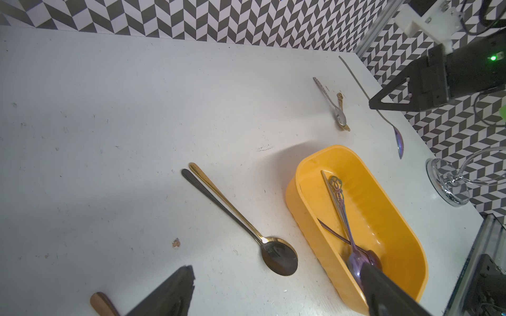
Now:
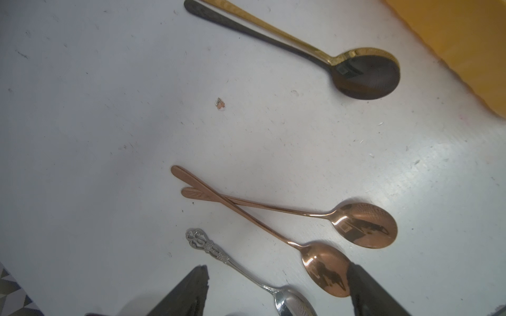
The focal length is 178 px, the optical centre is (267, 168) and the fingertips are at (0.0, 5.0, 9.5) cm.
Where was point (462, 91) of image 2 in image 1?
[328, 280]
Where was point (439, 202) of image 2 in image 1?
out of view
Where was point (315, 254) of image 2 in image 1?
out of view
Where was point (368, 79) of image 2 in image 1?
[281, 261]
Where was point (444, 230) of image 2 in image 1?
out of view
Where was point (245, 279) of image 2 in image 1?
out of view
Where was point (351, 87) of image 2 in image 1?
[271, 263]
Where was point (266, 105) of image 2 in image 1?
[213, 255]
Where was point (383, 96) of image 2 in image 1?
[288, 275]
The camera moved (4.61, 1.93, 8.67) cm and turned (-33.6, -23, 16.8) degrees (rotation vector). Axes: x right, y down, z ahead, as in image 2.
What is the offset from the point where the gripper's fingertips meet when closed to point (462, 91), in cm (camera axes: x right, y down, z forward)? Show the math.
In image 1: (328, 280)
Lens distortion: small, but non-square pixels can throw off triangulation
Depth by eye ≈ 16.2 cm
Right of the camera ≈ 17.8 cm
Down from the camera ≈ -6.8 cm
From the fingertips = (right, down, depth) − fingertips = (17.8, -6.8, 16.2) − (0.0, 5.0, 9.5) = (17.8, -11.8, 6.7) cm
Between the fingers? no
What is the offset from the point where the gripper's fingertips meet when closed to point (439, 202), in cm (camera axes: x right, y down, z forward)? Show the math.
In image 1: out of view, so can't triangulate
Depth by eye ≈ 17.0 cm
Right of the camera ≈ 16.4 cm
Down from the camera ≈ 2.9 cm
From the fingertips = (right, down, depth) − fingertips = (16.4, 2.9, 17.0) − (0.0, 5.0, 9.5) = (16.4, -2.1, 7.5) cm
Between the fingers? no
